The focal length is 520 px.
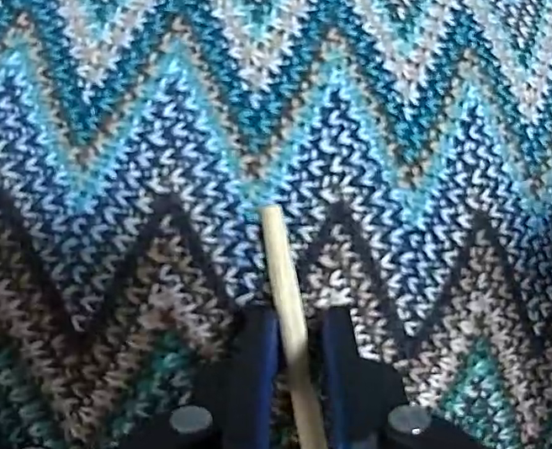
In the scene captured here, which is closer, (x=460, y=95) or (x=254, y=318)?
(x=254, y=318)

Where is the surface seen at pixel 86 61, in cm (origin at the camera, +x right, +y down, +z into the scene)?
(-4.9, -4.1, 12.3)

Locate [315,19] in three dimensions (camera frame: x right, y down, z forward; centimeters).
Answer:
(1.1, -5.7, 13.7)

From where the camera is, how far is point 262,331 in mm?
113

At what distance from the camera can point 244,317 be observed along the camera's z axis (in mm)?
122

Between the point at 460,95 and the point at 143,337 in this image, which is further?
the point at 460,95

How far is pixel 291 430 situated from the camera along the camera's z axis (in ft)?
0.40

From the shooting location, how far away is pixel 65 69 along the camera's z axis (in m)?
0.12

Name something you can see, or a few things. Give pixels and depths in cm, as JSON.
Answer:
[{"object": "zigzag-knit cloth", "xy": [183, 22], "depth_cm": 13.0}]

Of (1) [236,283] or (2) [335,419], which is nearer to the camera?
(2) [335,419]

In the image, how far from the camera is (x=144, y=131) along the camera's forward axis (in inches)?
4.86

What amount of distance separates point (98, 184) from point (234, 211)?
3.4 centimetres

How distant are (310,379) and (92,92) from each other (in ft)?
0.29

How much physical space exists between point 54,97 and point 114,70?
0.02 meters

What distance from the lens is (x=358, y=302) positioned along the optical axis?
12.8cm

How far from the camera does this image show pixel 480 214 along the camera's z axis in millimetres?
138

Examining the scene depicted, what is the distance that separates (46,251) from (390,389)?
8.2cm

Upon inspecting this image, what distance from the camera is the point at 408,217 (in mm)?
134
